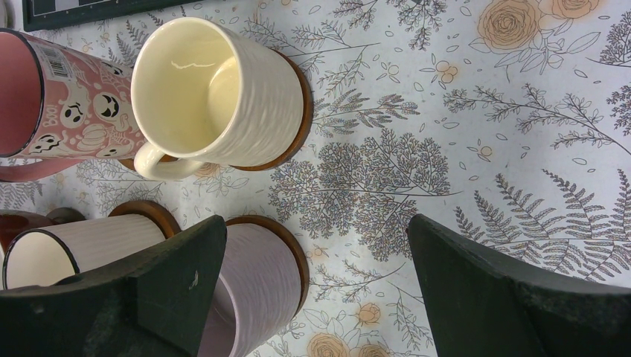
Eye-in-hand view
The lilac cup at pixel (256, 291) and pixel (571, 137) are 24.1cm apart.
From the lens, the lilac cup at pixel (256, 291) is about 21.7cm away.
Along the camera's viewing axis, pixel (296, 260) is 27.9cm out.
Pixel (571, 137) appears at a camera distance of 21.9cm.
